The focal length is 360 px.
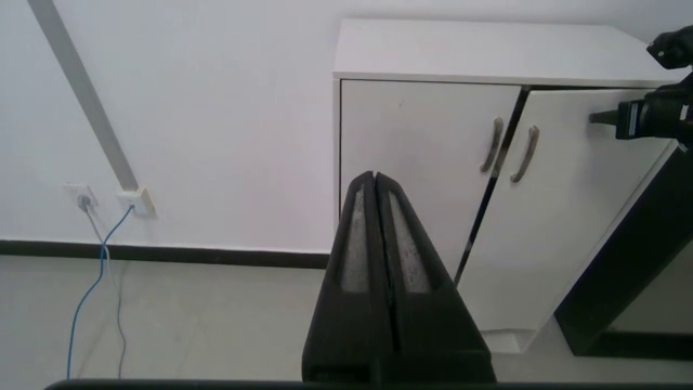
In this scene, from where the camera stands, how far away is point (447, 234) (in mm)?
717

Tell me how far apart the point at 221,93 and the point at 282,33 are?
212mm

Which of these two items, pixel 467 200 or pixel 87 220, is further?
pixel 87 220

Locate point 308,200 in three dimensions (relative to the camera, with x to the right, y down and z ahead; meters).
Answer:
(-0.111, 0.005, 1.066)

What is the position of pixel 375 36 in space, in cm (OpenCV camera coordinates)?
(5.2, -28.4, 61.9)

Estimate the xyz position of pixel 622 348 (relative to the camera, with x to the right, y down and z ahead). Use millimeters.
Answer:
(836, 450, 1065)

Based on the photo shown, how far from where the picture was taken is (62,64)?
78.8 cm

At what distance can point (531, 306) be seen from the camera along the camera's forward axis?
34.52 inches

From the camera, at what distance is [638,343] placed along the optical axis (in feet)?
3.497

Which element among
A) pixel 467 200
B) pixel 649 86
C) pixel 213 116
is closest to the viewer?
pixel 649 86

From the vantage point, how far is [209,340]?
1.072m

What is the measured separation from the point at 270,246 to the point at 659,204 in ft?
3.400

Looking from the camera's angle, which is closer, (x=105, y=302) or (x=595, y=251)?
(x=595, y=251)

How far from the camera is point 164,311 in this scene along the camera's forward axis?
1136mm

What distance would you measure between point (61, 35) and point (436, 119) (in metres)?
0.817

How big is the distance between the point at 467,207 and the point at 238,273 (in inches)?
33.94

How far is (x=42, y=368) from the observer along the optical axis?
1.013 m

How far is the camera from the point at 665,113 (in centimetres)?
43.5

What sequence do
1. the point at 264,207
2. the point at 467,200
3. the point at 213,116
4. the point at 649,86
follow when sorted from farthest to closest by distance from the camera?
the point at 264,207 > the point at 213,116 > the point at 467,200 > the point at 649,86

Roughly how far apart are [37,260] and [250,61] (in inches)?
44.64

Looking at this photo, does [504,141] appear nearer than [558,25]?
Yes

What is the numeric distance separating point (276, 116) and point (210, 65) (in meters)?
0.184

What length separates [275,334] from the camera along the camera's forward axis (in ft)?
3.564
